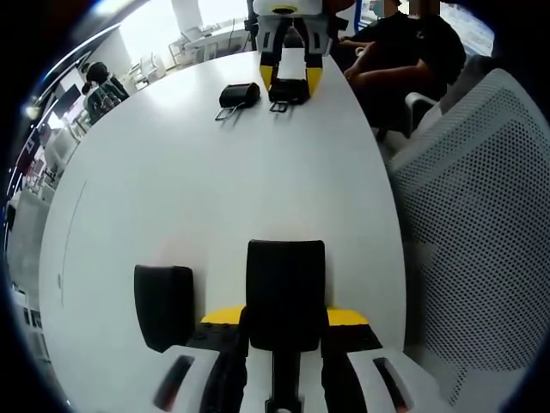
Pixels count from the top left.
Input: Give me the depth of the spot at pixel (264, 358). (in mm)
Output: About 110 mm from the camera.
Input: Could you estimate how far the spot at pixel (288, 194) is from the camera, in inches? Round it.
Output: The depth is 6 in.
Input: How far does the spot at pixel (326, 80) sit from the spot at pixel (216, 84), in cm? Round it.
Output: Approximately 20 cm.
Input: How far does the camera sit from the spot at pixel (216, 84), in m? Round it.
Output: About 0.26 m.
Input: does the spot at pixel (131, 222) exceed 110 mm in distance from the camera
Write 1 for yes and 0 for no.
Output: 1
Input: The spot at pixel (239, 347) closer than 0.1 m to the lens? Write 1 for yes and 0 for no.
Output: 1
